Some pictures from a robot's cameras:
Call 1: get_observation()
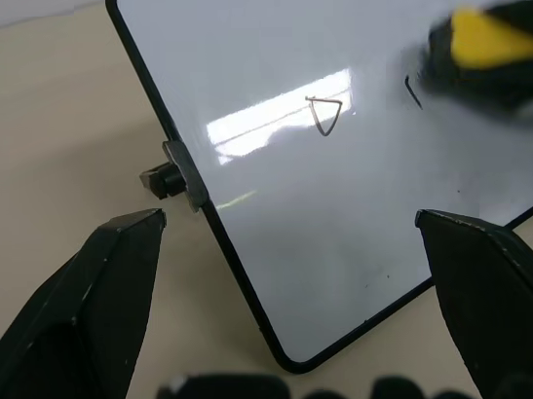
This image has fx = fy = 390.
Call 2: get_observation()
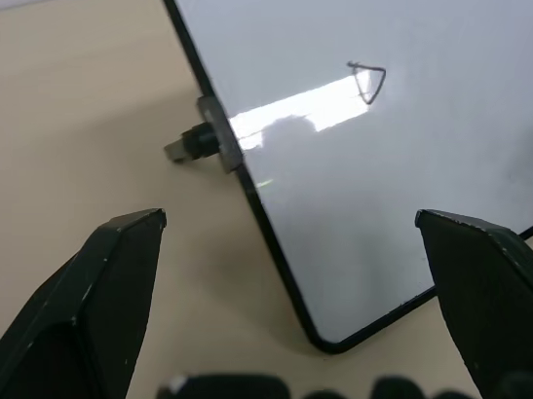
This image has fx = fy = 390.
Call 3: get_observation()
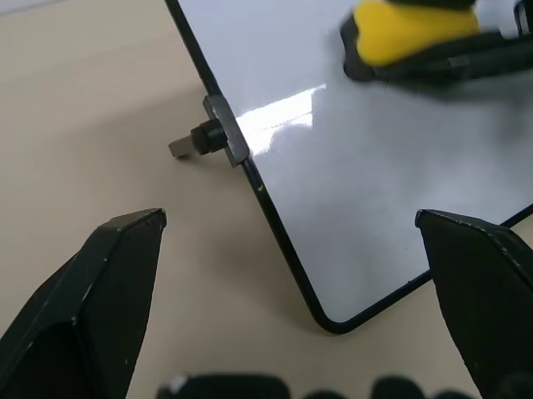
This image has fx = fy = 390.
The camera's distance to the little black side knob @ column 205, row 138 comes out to 0.157 m.
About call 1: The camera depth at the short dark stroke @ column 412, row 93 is 0.197 m.
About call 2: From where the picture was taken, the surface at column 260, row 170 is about 0.150 m away.
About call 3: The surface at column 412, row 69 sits 0.172 m from the camera.
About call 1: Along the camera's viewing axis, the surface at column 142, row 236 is 0.086 m out.
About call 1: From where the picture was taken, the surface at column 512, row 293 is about 0.068 m away.
